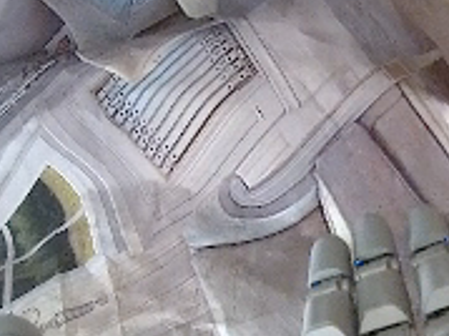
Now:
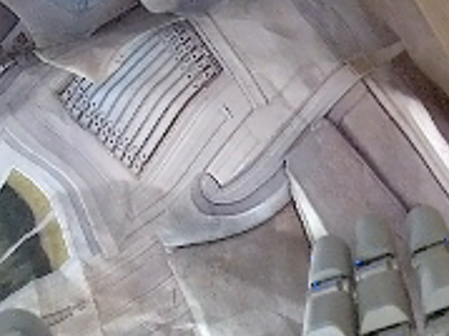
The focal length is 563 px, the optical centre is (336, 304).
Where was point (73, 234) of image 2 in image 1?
[101, 231]
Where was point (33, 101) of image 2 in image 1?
[71, 98]
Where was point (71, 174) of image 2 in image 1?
[102, 172]
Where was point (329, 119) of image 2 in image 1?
[362, 123]
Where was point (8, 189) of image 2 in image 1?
[41, 185]
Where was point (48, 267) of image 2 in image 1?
[74, 262]
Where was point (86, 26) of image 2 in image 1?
[127, 31]
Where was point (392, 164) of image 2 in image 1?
[424, 171]
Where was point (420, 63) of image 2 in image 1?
out of view
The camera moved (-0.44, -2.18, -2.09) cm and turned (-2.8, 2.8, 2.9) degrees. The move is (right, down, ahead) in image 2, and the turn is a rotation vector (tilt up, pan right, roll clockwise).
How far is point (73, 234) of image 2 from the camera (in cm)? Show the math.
In image 1: (101, 231)
Lens distortion: small, but non-square pixels can throw off triangulation
Depth ≈ 71.9 cm
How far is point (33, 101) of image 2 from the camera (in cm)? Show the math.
In image 1: (71, 98)
Lens distortion: small, but non-square pixels can throw off triangulation
Depth ≈ 70.9 cm
